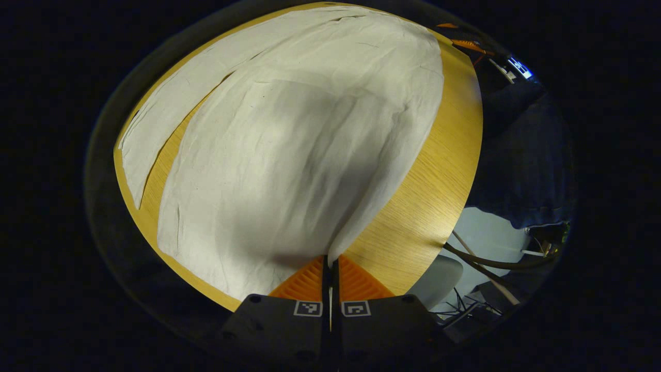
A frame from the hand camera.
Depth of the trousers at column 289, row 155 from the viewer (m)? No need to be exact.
Roughly 0.13 meters from the viewpoint.

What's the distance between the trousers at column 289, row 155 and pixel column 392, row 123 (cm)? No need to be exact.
10 centimeters

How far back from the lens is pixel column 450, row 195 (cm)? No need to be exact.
14 centimeters from the camera.

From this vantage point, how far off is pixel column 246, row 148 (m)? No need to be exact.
The depth is 0.12 meters.

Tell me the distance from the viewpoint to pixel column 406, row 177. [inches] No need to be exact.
The depth is 5 inches.

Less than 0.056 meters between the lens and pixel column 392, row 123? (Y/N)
N

